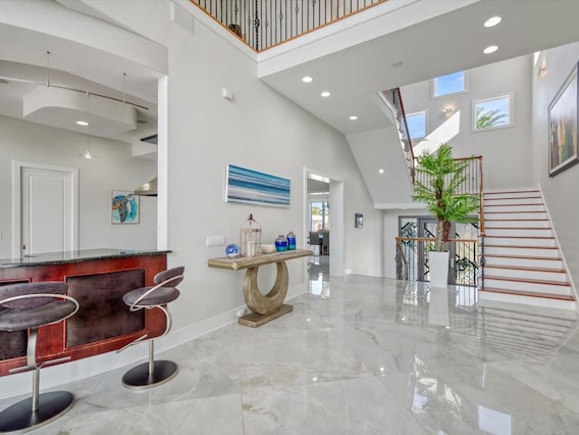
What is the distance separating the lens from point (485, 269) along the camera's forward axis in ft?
17.2

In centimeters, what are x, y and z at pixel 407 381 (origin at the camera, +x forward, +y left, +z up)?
(237, -99, -137)

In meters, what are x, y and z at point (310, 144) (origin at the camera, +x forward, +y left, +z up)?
(5.66, -0.42, 1.45)

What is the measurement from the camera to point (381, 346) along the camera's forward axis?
3.02 metres

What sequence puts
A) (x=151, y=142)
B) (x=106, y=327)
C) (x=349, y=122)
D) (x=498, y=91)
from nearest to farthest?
(x=106, y=327) < (x=151, y=142) < (x=349, y=122) < (x=498, y=91)

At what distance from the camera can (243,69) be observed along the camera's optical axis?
13.5ft

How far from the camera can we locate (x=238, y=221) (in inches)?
158

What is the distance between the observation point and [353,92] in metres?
4.75

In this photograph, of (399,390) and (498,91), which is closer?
(399,390)

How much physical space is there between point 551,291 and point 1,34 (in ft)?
24.5

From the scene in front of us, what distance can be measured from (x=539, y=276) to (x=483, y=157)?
14.6 feet

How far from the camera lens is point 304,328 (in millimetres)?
3585

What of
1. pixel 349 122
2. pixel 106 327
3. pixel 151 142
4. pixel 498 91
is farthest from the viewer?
pixel 498 91

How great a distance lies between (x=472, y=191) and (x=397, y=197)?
2115 mm

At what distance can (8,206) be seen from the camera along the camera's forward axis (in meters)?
4.54

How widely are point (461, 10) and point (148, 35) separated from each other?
319 centimetres

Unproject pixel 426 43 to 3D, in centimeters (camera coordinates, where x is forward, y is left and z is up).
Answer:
(340, -165, 209)

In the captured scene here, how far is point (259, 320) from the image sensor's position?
3.73 metres

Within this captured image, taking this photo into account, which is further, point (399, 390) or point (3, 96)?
point (3, 96)

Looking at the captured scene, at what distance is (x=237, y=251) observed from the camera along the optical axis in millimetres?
3681

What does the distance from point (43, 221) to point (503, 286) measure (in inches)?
314

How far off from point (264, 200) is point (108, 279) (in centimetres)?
234

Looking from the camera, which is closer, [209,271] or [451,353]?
[451,353]
